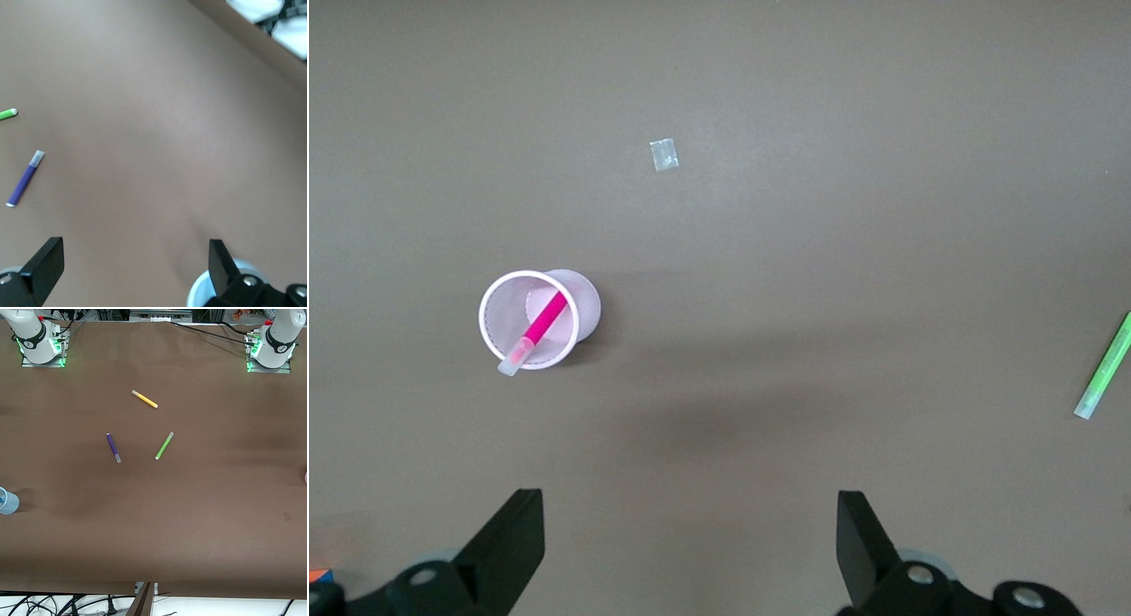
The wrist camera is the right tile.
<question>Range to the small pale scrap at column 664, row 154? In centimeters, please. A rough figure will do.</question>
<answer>52 cm.</answer>
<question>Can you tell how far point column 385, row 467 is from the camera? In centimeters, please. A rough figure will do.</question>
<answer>57 cm.</answer>
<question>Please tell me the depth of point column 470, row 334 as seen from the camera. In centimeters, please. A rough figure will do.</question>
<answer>55 cm.</answer>
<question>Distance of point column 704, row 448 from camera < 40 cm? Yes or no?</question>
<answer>No.</answer>
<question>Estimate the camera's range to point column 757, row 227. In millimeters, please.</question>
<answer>529 mm.</answer>
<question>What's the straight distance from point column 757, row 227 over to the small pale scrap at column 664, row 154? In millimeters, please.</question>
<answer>123 mm.</answer>
